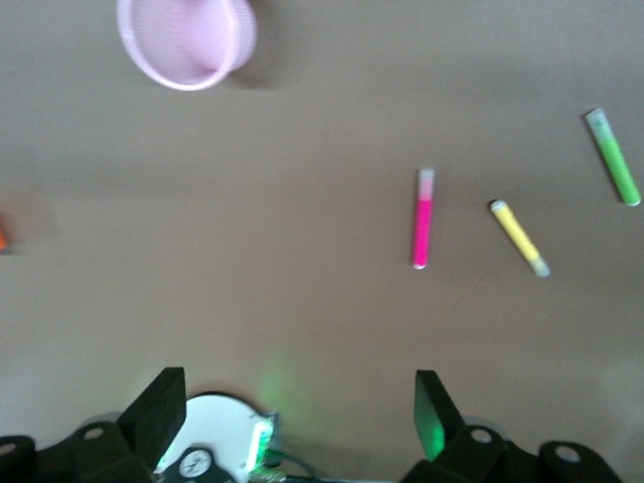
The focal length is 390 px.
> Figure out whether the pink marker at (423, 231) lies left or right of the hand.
right
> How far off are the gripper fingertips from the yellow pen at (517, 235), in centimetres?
41.2 centimetres
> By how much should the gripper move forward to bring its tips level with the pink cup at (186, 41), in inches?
9.6 inches
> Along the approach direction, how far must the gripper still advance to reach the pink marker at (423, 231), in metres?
0.324 metres
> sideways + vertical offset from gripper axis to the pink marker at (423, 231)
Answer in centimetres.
13.1 centimetres to the right and 5.1 centimetres up
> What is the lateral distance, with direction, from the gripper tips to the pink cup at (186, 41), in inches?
5.0 inches to the left
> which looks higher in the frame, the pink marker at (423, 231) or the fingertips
the pink marker at (423, 231)
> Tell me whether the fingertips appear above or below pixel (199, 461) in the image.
above
